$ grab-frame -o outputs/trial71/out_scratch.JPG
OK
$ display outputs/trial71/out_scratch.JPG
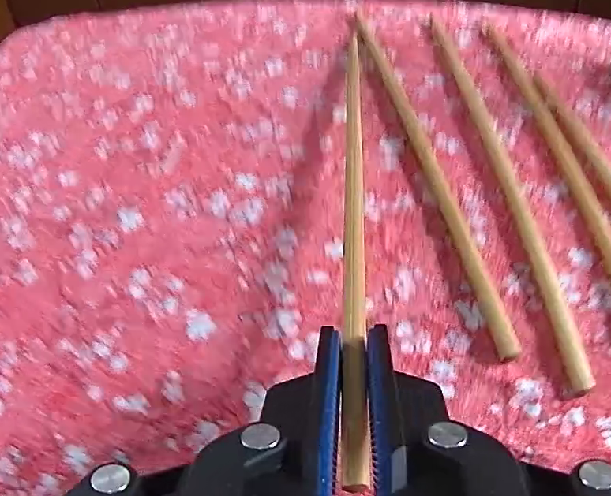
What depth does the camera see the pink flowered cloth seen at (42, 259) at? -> 188 mm
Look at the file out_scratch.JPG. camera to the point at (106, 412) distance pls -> 144 mm
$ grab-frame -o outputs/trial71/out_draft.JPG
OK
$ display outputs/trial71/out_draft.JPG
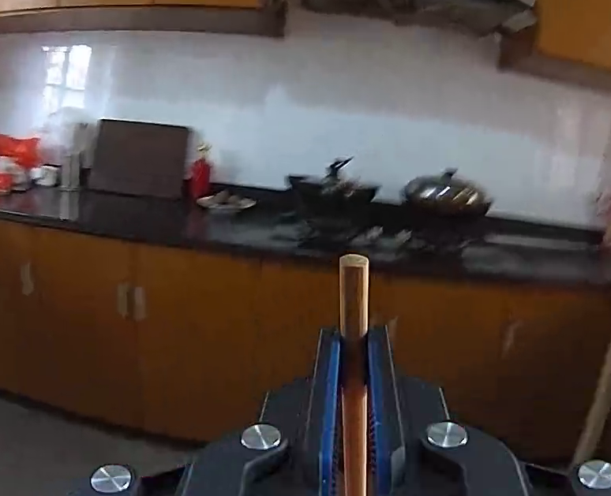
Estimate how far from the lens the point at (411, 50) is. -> 1769 mm
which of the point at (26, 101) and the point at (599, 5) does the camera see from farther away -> the point at (26, 101)
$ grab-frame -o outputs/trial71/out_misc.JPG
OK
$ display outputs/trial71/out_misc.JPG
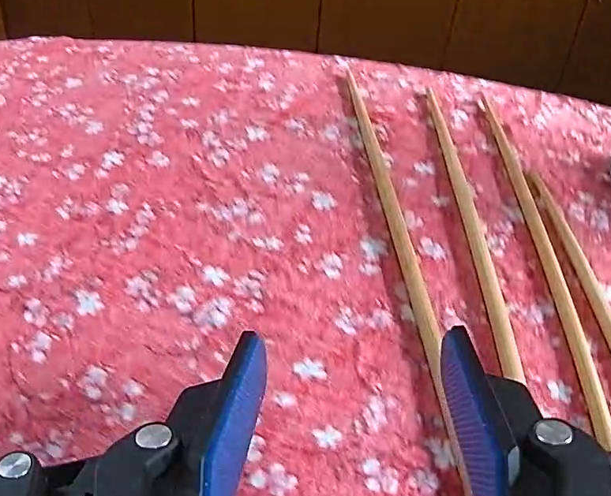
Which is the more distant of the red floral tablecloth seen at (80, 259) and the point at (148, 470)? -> the red floral tablecloth seen at (80, 259)
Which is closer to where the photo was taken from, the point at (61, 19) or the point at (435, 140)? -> the point at (435, 140)
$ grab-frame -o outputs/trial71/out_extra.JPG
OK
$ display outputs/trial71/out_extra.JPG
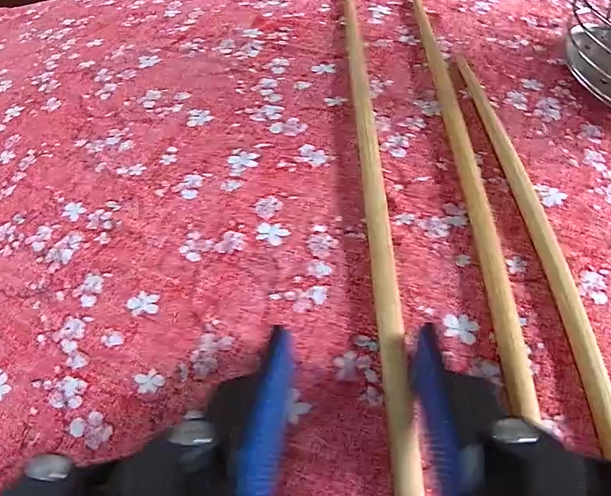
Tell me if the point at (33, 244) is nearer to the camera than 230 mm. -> yes
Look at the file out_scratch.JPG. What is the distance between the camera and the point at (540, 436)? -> 127 mm
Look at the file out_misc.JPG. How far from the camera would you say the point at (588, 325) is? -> 181 mm
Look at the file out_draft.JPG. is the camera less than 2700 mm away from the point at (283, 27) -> yes
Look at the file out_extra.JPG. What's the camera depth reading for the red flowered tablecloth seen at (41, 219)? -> 169 mm
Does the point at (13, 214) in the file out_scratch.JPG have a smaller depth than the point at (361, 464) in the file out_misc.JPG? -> no
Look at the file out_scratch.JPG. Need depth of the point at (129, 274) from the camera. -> 180 mm
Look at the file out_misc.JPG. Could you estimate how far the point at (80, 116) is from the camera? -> 265 mm
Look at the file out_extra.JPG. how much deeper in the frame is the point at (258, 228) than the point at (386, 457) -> 46 mm
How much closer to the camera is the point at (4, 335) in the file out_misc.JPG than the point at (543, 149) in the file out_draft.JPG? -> 1644 mm
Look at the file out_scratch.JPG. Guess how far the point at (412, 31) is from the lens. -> 292 mm
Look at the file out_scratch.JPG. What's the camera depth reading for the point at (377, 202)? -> 195 mm
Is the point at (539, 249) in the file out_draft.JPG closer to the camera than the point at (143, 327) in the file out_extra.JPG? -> no
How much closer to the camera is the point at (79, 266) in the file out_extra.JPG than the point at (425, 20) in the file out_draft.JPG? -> 1507 mm
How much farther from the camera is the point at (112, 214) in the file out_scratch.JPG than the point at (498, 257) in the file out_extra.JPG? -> 66 mm
